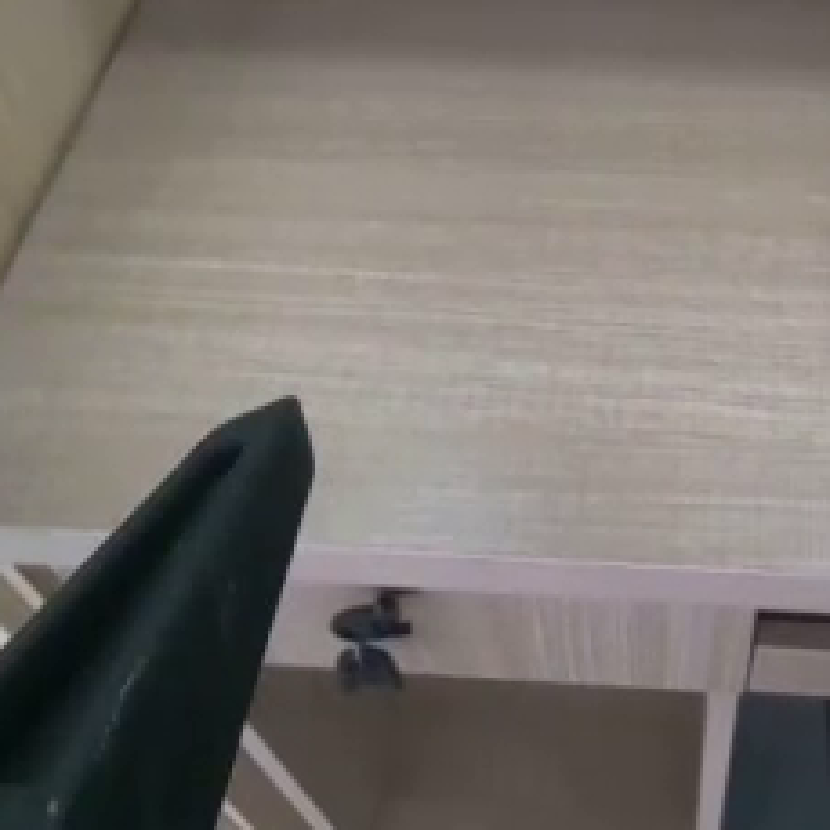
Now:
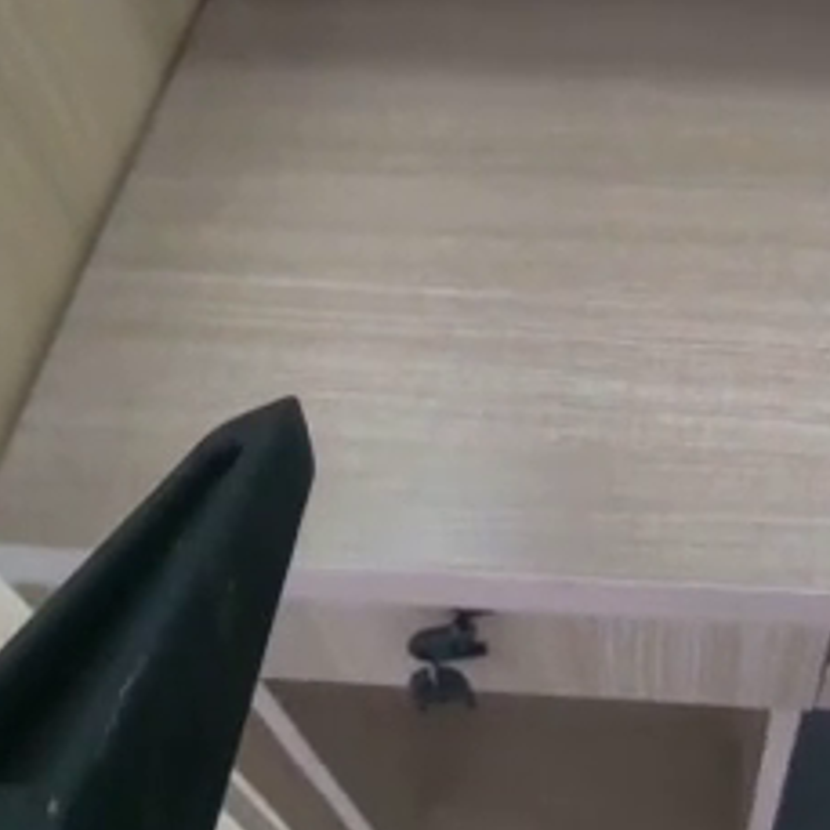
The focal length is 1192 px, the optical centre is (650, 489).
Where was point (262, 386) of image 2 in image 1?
[191, 367]
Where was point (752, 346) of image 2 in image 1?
[677, 329]
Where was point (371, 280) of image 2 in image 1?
[302, 263]
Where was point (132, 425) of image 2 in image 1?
[58, 405]
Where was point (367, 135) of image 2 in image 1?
[304, 121]
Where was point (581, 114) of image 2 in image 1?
[517, 101]
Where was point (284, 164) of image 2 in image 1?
[220, 149]
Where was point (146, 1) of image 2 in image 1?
out of view
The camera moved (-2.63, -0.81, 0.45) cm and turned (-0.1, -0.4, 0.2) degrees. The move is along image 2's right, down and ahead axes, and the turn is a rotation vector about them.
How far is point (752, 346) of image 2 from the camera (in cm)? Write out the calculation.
Match in image 1: (677, 329)
Lens distortion: small
Corrected for the turn = (677, 329) rotated by (0.1, 0.4, -0.2) degrees = (685, 327)
Shift in x = 685 - 752 = -67 px
Pixels from centre = 685 - 650 = 35 px
Depth = (focal length × move right - pixels from centre × move ahead) / shift = (1192 × (-2.63) - 35 × 0.45) / (-67) = (-3134.96 - 15.75) / (-67) = -3150.71 / (-67) = 47.0 cm
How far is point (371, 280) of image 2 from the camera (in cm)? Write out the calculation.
Match in image 1: (302, 263)
Lens distortion: small
Corrected for the turn = (302, 263) rotated by (0.1, 0.4, -0.2) degrees = (310, 263)
Shift in x = 310 - 371 = -61 px
Pixels from centre = 310 - 650 = -340 px
Depth = (focal length × move right - pixels from centre × move ahead) / shift = (1192 × (-2.63) - (-340) × 0.45) / (-61) = (-3134.96 - (-153)) / (-61) = -2981.96 / (-61) = 48.9 cm
